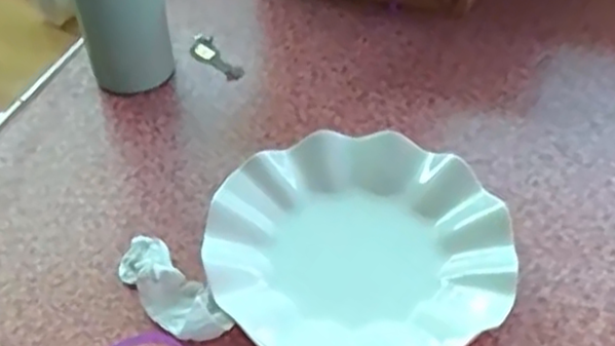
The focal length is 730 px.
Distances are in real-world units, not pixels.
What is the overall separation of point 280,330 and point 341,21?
329 millimetres

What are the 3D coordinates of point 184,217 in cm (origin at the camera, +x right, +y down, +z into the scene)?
(-8.4, 3.0, 49.1)

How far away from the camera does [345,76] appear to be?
0.592 m

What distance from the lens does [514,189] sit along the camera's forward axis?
50.7 centimetres

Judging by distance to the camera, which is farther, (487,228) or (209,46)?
(209,46)

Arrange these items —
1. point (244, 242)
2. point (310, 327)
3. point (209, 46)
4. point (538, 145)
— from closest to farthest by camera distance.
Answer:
point (310, 327), point (244, 242), point (538, 145), point (209, 46)

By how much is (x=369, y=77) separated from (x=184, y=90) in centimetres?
14.7

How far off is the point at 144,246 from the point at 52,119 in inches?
6.35

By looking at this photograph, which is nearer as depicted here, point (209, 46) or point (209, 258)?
point (209, 258)

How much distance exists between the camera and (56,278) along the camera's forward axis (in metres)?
0.455

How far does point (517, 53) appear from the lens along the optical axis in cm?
60.7

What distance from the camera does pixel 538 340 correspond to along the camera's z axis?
424 mm

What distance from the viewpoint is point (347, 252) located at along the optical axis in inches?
18.34

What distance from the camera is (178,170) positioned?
0.522 metres

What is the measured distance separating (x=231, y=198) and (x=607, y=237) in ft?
0.792

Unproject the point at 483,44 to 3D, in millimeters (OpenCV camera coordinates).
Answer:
(142, -104, 617)

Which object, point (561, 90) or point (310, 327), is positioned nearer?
point (310, 327)

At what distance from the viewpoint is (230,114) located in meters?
0.565

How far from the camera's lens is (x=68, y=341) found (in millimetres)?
424

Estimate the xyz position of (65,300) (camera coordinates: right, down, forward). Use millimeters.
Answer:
(-152, 79, 444)

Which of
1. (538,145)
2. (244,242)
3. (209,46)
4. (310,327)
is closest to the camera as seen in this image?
(310,327)

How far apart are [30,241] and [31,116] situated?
0.130 meters

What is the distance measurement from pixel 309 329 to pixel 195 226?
117 millimetres
